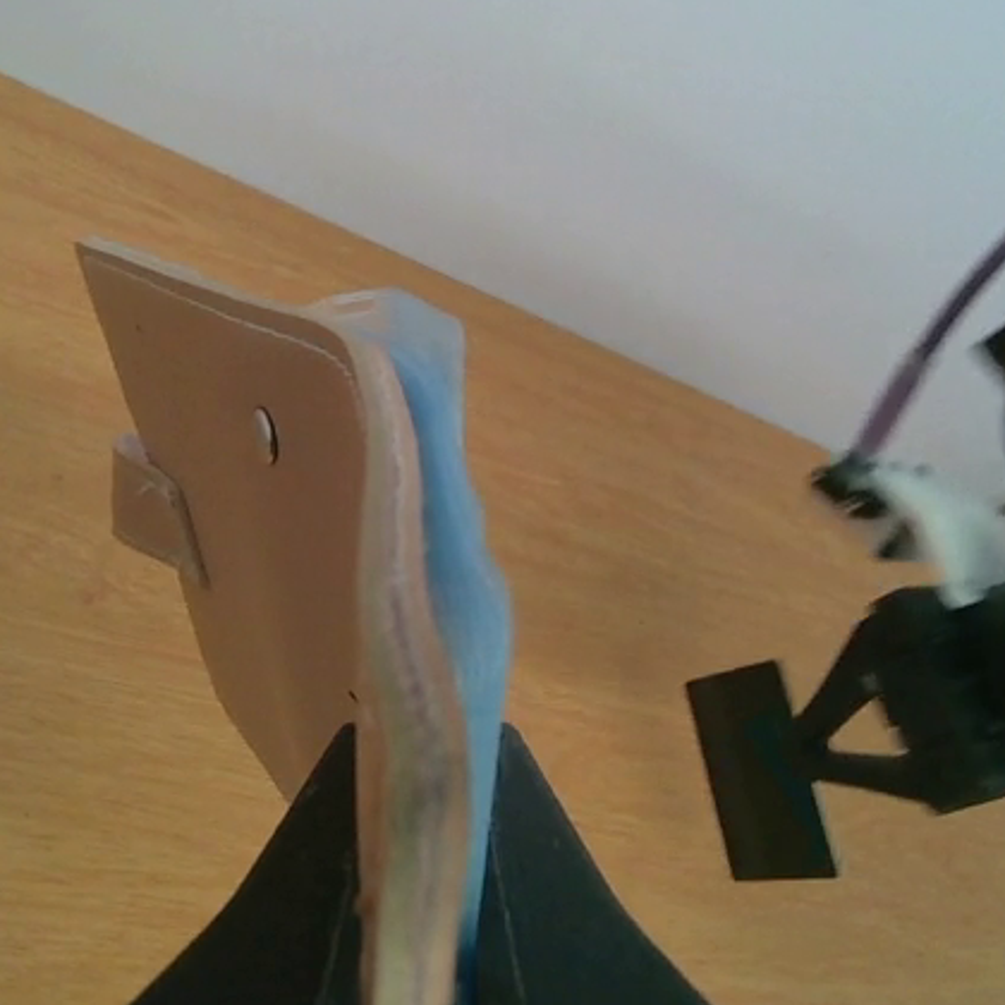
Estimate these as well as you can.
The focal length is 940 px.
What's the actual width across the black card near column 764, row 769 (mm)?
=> 38 millimetres.
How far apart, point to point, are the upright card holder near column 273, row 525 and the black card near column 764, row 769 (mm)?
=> 318 millimetres.
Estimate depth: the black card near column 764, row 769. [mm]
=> 377 millimetres.
